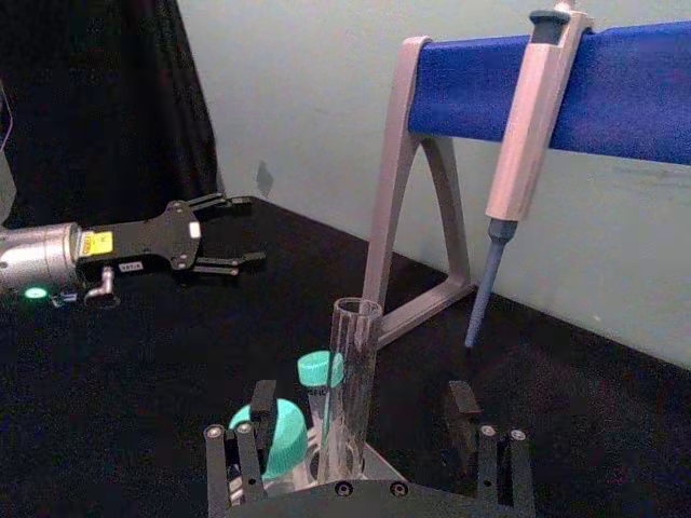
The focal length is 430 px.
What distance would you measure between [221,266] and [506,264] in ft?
1.007

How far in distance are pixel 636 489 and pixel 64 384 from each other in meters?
0.479

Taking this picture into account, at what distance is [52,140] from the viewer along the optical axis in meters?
0.794

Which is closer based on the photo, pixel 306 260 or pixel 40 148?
pixel 306 260

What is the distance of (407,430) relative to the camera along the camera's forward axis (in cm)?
33.1

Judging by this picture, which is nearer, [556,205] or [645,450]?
[645,450]

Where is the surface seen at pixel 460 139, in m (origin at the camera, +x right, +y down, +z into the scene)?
(0.128, -0.131, 0.464)

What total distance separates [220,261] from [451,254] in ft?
0.827

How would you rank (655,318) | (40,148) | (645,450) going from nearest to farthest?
1. (645,450)
2. (655,318)
3. (40,148)

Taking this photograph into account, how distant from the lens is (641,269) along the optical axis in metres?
0.366

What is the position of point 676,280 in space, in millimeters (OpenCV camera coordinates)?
(276, 17, 349)

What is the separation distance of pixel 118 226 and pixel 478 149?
1.183 ft

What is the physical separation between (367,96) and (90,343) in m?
0.443

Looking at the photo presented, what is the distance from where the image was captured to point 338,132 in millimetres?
622

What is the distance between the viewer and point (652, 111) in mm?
223

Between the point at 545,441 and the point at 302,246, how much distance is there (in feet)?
1.412

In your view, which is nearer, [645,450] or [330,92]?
[645,450]

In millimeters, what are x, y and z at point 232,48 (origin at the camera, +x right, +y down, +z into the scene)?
(-196, -376, 751)

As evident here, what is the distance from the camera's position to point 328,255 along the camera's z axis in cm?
61.9

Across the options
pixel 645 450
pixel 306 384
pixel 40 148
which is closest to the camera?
pixel 306 384

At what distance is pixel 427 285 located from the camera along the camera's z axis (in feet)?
1.709

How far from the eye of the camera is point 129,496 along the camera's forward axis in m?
0.293

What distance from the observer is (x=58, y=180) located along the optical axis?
81.8cm
